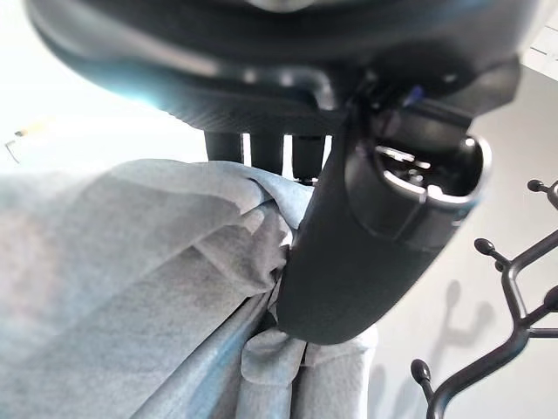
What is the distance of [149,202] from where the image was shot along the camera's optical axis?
0.291 ft

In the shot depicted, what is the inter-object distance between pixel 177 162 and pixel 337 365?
91mm

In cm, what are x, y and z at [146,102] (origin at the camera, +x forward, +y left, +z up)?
(6.7, 3.7, 2.9)

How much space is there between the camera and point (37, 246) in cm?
8.2

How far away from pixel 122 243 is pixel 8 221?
31mm

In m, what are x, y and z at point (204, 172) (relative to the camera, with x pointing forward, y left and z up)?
(0.090, 0.030, 0.016)

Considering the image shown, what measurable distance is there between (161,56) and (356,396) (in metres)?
0.114

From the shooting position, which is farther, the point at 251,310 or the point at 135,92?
the point at 251,310

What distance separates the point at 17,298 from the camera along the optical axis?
0.076 meters

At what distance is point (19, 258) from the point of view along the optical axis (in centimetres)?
7.8

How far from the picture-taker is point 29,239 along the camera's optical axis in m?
0.081

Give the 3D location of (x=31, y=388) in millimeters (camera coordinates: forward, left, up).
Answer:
(73, 74, -48)

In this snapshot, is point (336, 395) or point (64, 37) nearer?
point (64, 37)

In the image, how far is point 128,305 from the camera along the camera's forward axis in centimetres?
8.5

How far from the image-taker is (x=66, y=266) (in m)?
0.084

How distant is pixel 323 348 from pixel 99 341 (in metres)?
0.072

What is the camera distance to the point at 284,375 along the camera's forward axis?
3.59 inches

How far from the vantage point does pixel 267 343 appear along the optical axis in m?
0.094

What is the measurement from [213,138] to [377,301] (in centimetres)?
8.1

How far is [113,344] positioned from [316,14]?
10.3 cm
